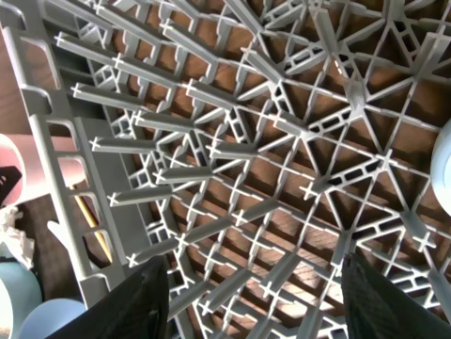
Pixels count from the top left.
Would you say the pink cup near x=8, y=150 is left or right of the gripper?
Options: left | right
left
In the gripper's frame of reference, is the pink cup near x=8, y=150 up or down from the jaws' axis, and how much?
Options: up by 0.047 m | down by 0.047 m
down by 0.047 m
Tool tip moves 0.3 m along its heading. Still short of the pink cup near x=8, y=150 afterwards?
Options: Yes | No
No
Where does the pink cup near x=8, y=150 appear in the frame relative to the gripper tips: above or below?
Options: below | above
above
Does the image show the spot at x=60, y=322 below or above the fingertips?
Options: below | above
below
